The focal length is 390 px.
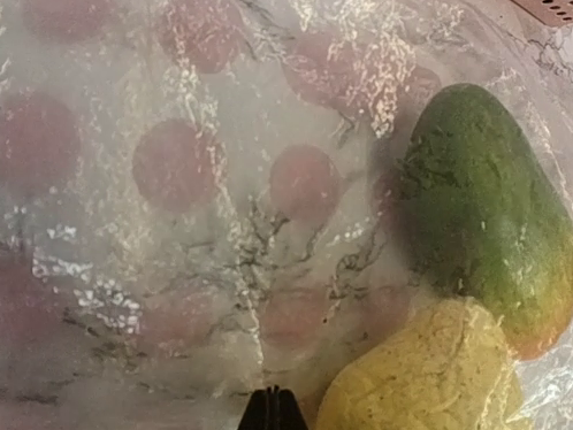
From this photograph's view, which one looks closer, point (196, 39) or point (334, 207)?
point (196, 39)

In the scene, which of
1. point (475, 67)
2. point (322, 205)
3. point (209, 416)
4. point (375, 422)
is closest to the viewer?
point (375, 422)

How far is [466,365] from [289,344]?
5.5cm

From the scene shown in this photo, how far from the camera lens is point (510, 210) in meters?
0.115

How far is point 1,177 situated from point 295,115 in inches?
3.45

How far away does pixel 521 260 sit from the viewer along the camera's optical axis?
0.118m

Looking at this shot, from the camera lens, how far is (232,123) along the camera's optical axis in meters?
0.110

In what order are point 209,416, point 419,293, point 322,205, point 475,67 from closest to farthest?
point 209,416
point 322,205
point 419,293
point 475,67

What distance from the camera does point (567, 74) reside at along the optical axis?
0.868 ft

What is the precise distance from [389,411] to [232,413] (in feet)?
0.164

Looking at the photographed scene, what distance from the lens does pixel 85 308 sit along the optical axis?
0.089m

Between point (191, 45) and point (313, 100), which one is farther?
point (313, 100)

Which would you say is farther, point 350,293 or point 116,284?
point 350,293

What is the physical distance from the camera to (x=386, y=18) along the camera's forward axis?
0.144 meters

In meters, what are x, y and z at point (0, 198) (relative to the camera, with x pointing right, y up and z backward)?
(-0.070, 0.004, -0.078)

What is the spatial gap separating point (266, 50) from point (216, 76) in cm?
2.0

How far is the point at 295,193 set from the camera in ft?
0.395

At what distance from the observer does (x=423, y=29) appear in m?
0.156

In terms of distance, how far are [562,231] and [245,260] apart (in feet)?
0.392

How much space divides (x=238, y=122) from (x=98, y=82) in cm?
4.2

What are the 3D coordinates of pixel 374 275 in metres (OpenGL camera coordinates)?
(0.032, -0.022, -0.137)

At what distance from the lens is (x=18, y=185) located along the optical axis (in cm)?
8.0

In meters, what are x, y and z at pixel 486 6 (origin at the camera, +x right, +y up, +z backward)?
(0.122, 0.124, -0.191)
